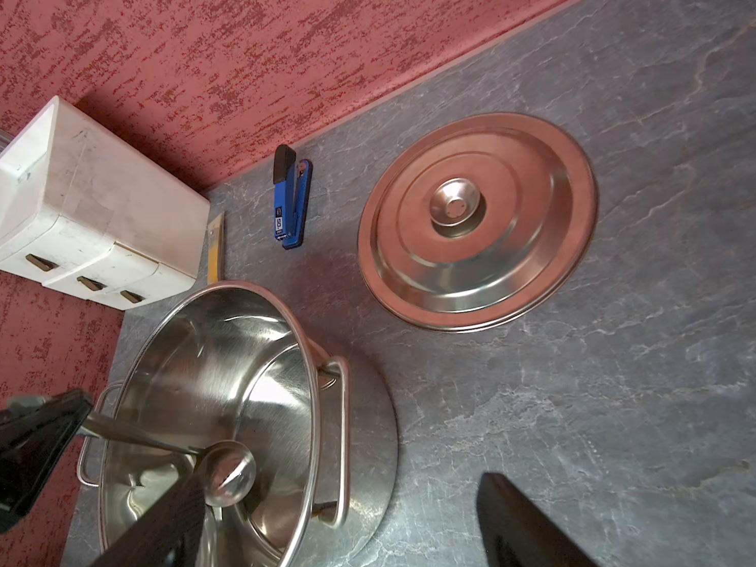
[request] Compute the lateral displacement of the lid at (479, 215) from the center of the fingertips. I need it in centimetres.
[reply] 15.4cm to the right.
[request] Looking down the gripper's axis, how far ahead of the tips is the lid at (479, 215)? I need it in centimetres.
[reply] 31.3cm.
